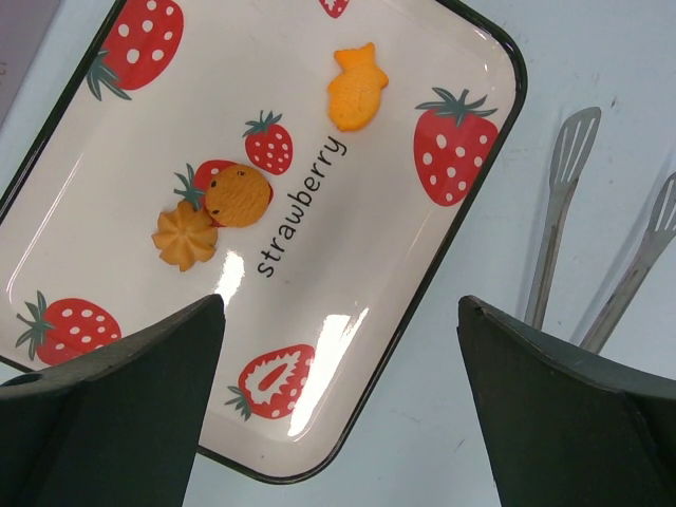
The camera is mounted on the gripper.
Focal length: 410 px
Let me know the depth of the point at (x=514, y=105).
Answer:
Approx. 298 mm
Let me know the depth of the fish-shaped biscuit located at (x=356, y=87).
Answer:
Approx. 278 mm
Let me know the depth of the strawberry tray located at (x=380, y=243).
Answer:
Approx. 296 mm
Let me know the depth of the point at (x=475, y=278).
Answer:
Approx. 308 mm
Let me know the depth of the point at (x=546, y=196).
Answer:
Approx. 312 mm
